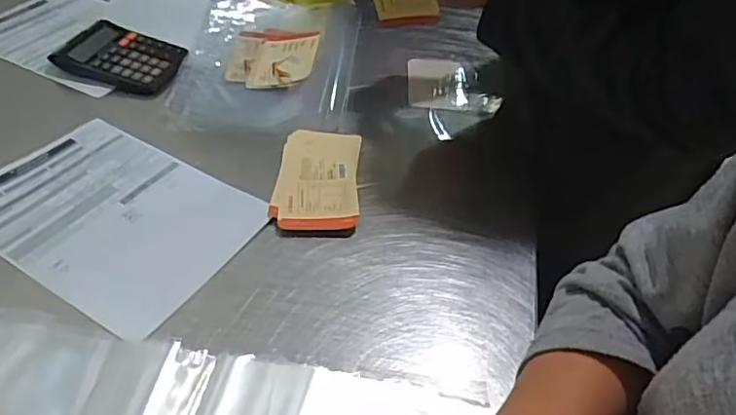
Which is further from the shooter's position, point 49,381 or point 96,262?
point 96,262

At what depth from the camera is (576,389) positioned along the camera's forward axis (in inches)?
11.48

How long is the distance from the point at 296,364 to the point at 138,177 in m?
0.326

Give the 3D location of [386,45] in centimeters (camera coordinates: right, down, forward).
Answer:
(2.9, -26.5, 96.7)

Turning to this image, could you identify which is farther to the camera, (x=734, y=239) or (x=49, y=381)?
(x=49, y=381)

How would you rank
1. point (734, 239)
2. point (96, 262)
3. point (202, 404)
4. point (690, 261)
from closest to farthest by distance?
point (734, 239) < point (690, 261) < point (202, 404) < point (96, 262)

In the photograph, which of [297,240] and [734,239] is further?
[297,240]

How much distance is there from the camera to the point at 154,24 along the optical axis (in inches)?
39.67

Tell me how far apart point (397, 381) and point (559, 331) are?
0.218 meters

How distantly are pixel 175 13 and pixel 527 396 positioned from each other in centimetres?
90.7

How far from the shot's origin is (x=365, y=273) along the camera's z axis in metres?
0.607

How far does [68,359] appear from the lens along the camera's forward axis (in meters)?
0.509

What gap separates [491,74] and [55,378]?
0.699 meters

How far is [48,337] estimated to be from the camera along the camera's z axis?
520 millimetres

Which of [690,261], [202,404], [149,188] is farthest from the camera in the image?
[149,188]

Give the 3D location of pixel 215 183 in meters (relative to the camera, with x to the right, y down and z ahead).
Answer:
(-0.176, -0.028, 0.684)

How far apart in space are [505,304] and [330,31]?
55.4 centimetres

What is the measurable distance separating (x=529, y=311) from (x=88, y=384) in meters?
0.406

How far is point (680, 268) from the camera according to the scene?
1.006ft

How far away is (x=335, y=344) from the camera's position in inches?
21.43

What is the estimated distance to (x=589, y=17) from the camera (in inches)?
23.36

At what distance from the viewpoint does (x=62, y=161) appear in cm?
69.8

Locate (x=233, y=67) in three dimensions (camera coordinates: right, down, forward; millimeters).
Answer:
(-201, -208, 879)
